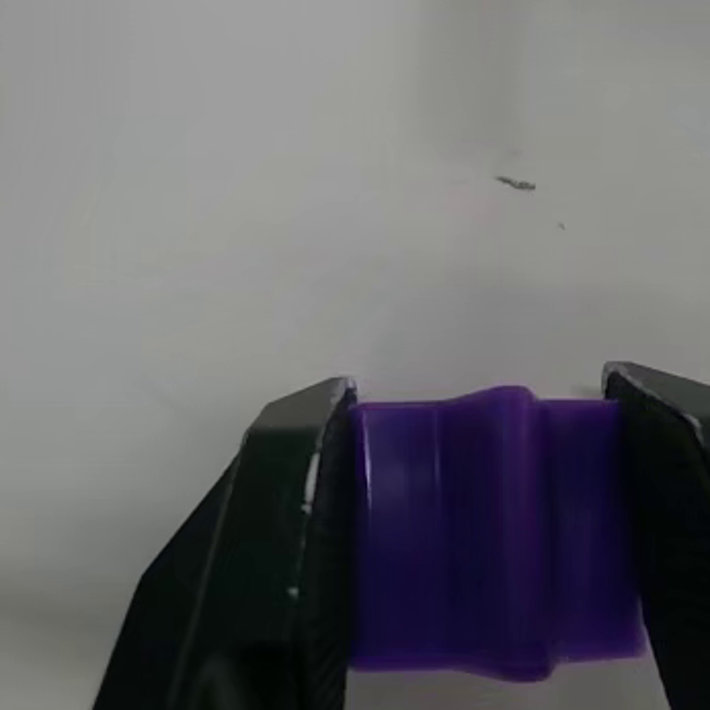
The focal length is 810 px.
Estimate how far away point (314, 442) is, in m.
0.08
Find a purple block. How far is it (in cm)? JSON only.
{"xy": [493, 559], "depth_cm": 8.1}
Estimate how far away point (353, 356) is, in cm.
11.0
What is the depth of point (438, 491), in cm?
8.5
